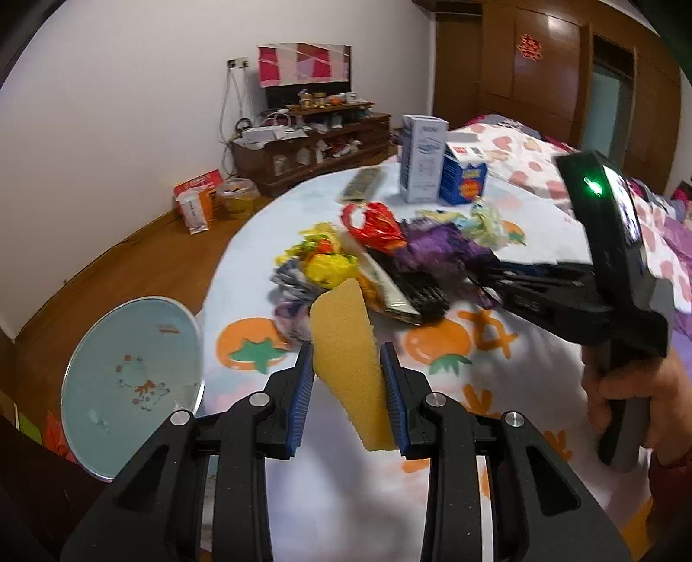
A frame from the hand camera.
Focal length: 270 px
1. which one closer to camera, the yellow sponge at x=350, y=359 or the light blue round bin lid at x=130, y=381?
the yellow sponge
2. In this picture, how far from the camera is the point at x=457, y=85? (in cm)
283.7 centimetres
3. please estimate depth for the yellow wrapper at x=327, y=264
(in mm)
193 millimetres
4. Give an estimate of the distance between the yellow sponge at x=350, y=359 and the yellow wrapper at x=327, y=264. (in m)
0.095 metres
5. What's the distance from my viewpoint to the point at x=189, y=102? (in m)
1.273 metres
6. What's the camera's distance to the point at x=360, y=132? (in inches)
83.5 inches
